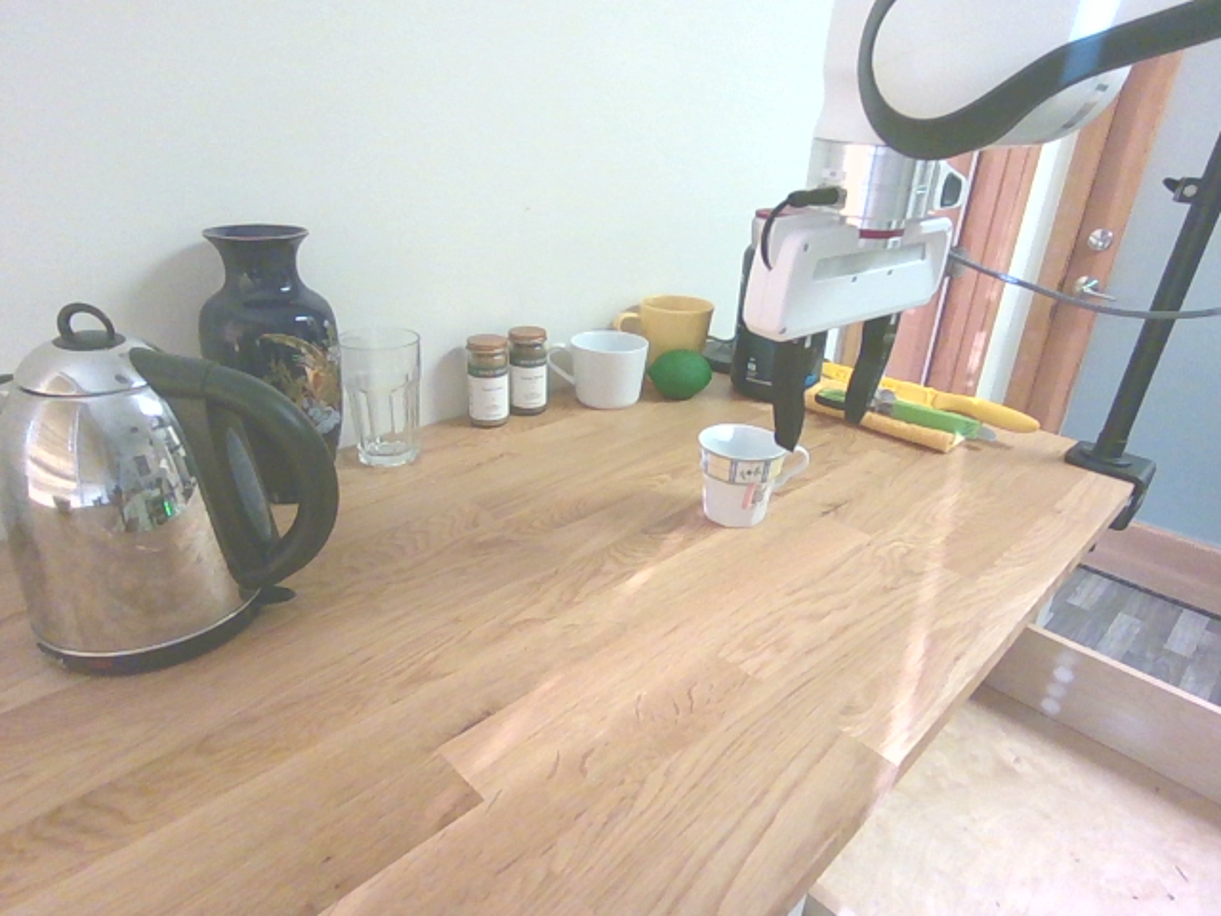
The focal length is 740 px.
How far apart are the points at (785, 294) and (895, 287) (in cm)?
12.9
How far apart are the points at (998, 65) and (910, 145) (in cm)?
5.6
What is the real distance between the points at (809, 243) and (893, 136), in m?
0.10
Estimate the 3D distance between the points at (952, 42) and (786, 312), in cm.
18.7
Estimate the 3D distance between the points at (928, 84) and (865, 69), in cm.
3.8
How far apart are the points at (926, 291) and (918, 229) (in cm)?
6.8
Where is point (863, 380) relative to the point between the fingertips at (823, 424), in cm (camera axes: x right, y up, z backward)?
3.5, 3.7, -0.5
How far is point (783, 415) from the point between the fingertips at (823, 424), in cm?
5.4
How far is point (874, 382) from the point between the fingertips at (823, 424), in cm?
5.6
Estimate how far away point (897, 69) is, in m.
0.37
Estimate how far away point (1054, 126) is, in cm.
41.5
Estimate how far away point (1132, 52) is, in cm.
31.6
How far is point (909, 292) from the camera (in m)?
0.58
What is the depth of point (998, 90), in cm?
34.7
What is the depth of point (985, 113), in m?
0.36
